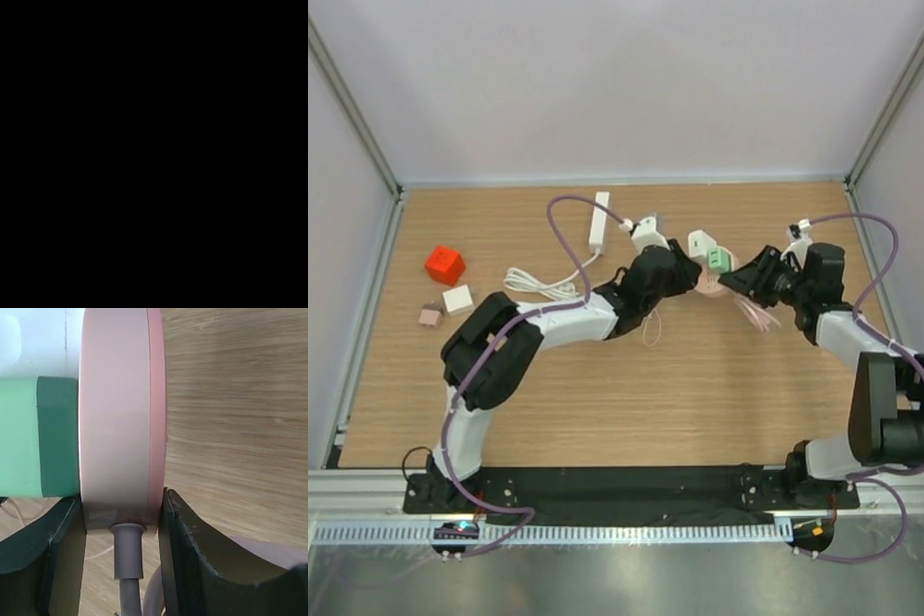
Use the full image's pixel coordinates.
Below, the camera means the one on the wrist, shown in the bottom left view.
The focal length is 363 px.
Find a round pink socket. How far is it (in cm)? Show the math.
Location: (115, 401)
Endpoints: (79, 416), (165, 416)
Size in the image = 165 - 79 = 86 px
Physical size ≈ 2.8 cm
Distance = focal length * physical size / size in the image = 363 * 2.8 / 86 = 11.8 cm
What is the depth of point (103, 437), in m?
0.12
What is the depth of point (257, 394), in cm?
23.3
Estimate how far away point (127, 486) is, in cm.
12.0
